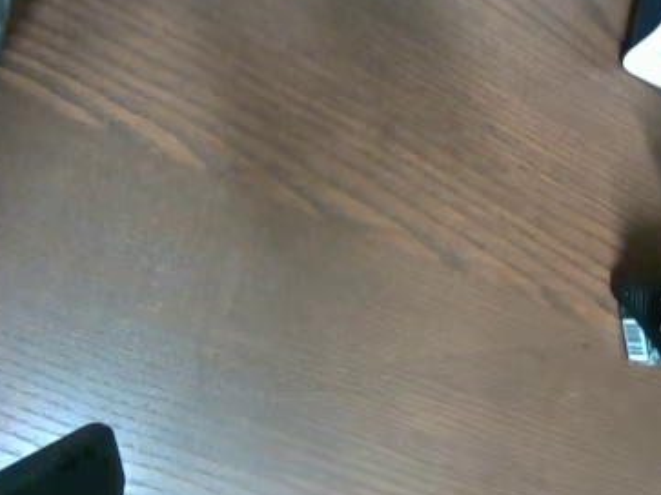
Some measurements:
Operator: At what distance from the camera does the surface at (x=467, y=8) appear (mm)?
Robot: 418 millimetres
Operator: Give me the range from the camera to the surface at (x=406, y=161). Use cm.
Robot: 39.8 centimetres
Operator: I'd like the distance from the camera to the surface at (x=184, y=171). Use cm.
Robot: 36.6 centimetres
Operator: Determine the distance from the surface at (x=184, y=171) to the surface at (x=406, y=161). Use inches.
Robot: 5.6 inches
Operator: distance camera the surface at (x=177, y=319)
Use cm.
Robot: 35.8 centimetres
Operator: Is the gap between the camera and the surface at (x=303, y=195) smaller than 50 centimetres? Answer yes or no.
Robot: yes
